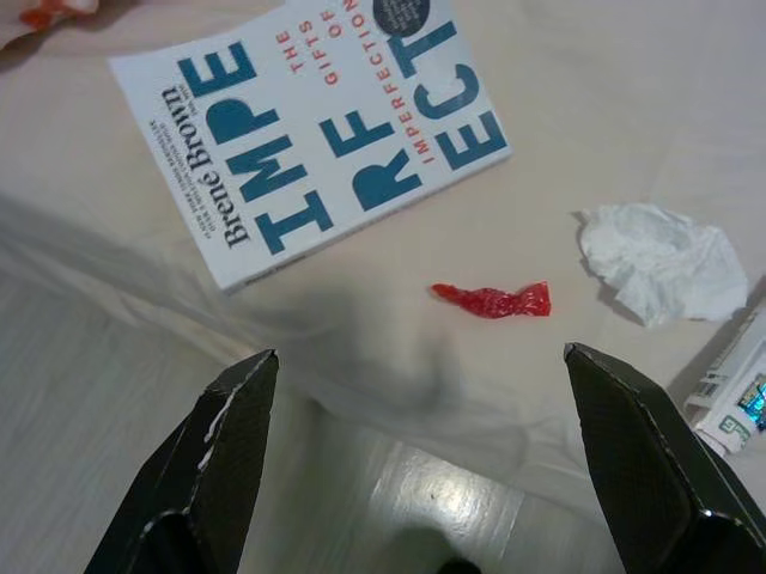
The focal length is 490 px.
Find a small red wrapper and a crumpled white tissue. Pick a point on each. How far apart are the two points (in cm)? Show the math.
Small red wrapper: at (493, 299), depth ≈ 26.4 cm
Crumpled white tissue: at (667, 260), depth ≈ 26.7 cm
Gap in the image plane ≈ 9.9 cm
Depth gap = 26.7 - 26.4 = 0.3 cm
Straight-line distance = √(gap in the image plane² + depth gap²) = √(9.9² + 0.3²) = 9.9 cm
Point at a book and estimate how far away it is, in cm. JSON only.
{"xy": [314, 132], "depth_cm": 28.1}
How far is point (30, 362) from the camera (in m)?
0.759
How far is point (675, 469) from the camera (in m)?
0.071
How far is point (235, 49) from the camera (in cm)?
28.4
